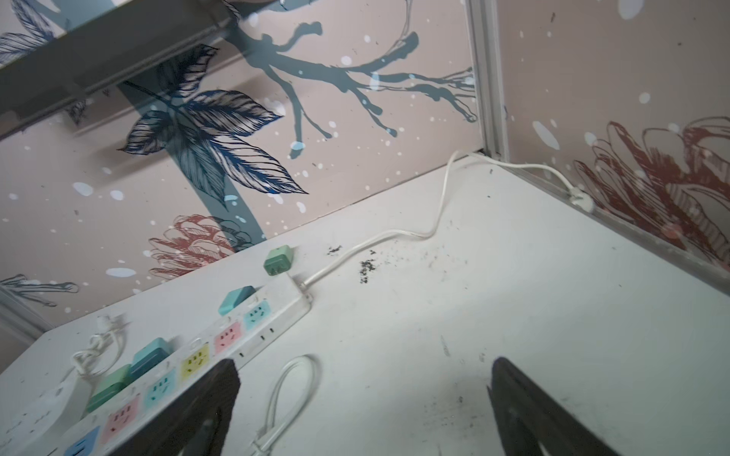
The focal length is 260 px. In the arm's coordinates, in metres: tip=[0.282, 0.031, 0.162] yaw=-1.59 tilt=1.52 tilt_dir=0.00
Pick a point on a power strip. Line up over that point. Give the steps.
Power strip: at (242, 333)
Spot straight below the gripper: below the image
Error right in the image ≈ -0.206 m
Error up in the image ≈ 0.162 m
Image right, in the arm's axes = (cos(yaw), sin(yaw)) = (cos(-1.59), sin(-1.59)) = (-0.019, -1.000)
Image up, in the arm's axes = (-sin(yaw), cos(yaw)) = (1.000, -0.019)
Move = error right × image right + error up × image up = -0.206 × (-0.019, -1.000) + 0.162 × (1.000, -0.019) = (0.166, 0.203) m
Goal = tip + move = (0.282, 0.031) + (0.166, 0.203) = (0.448, 0.234) m
Distance to move = √(0.166² + 0.203²) = 0.262 m
Lined up to begin with (within 0.02 m)? 0.262 ≥ 0.02, so no
